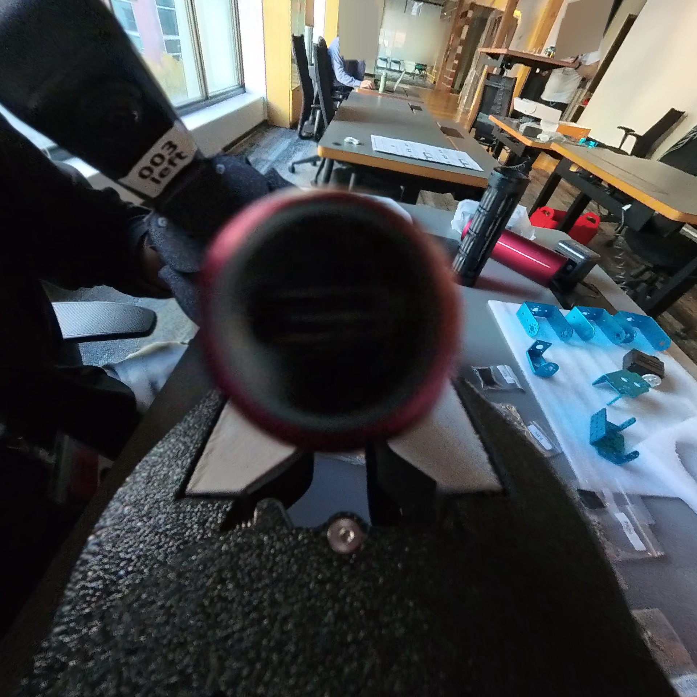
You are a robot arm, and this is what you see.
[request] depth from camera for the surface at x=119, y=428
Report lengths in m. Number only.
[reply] 0.410
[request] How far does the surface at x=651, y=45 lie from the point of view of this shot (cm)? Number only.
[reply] 431.6
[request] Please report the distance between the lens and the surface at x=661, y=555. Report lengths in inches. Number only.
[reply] 10.4
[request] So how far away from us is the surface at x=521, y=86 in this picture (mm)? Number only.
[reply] 3330
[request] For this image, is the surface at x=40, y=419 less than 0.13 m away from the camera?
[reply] no
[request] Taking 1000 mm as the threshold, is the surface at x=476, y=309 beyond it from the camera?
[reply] no
